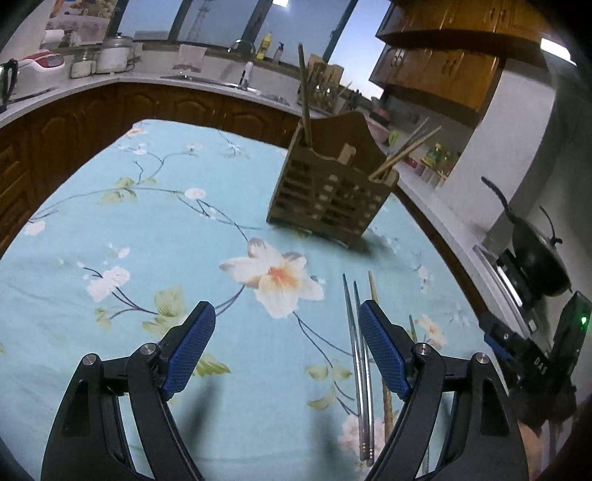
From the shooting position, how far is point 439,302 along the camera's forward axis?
1.086 feet

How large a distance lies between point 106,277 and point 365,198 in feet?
1.043

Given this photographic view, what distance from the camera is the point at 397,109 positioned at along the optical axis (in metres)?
1.536

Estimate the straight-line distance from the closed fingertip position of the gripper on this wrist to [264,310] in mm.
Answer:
87

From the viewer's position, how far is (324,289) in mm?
261

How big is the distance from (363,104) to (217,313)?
1.966 meters

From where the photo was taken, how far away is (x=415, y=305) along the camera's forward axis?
0.300 m

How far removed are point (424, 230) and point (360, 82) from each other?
5.615 feet

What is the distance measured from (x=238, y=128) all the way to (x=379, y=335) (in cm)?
132.1

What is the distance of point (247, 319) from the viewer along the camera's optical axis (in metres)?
0.196

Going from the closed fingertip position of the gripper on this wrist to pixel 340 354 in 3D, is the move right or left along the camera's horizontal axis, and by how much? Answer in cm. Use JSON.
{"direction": "right", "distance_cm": 5.5}

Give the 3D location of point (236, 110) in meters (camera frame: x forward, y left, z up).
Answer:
(1.096, 0.268, 0.733)

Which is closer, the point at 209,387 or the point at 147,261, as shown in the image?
the point at 209,387

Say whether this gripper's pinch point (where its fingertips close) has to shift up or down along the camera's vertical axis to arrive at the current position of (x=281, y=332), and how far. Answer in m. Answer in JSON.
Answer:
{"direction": "down", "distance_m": 0.047}

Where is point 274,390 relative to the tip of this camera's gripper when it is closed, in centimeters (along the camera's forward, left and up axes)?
(2.4, 0.8, -8.3)

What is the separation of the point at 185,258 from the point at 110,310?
0.315ft

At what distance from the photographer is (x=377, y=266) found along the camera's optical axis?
33.5cm

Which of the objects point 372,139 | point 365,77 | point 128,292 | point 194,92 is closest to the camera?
point 128,292

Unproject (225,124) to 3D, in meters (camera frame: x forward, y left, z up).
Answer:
(1.141, 0.339, 0.675)

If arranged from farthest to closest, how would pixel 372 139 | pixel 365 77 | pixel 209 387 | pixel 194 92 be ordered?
pixel 365 77 > pixel 194 92 > pixel 372 139 > pixel 209 387

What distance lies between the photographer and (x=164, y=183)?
297 millimetres

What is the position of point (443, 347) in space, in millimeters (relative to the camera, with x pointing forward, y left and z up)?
(250, -232, -153)

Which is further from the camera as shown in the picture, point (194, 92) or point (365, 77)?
point (365, 77)

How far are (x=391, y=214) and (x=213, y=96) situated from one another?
1.100 metres

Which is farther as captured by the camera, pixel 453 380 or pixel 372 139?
pixel 372 139

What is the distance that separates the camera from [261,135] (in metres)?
1.214

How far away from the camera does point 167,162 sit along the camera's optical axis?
342 millimetres
